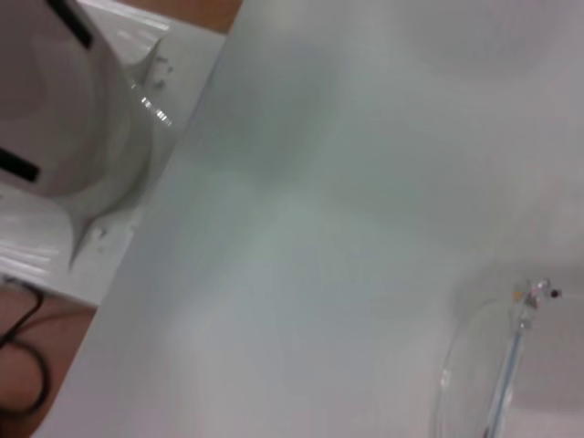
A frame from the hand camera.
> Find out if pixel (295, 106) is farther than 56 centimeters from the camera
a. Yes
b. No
b
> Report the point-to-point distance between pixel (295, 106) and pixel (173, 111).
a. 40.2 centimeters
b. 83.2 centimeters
a
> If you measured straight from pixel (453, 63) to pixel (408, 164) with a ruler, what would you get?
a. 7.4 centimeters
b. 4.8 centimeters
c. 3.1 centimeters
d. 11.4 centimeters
b
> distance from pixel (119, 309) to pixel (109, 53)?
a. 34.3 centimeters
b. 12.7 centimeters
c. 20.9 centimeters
a
